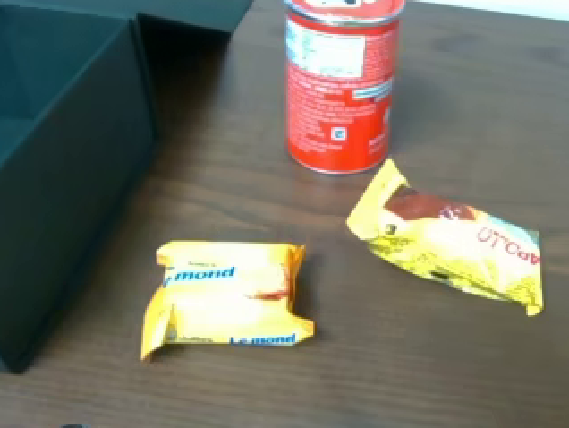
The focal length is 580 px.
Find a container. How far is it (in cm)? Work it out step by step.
Position in the image: (344, 2)
Edges: (287, 70), (394, 70)
Size in the image = 394 - 287 = 107 px
Real size: about 6.1 cm
Distance from the camera = focal length * real size / size in the image = 580 * 6.1 / 107 = 33.1 cm
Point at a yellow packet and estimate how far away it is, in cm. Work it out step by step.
Position in the image: (224, 296)
Edges: (151, 301), (293, 287)
Size in the image = sqrt((293 - 151)^2 + (301 - 287)^2) = 143 px
Real size: about 6.4 cm
Distance from the camera = focal length * real size / size in the image = 580 * 6.4 / 143 = 26.0 cm
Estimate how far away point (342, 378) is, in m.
0.263
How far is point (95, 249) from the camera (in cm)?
30.4
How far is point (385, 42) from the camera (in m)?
0.315
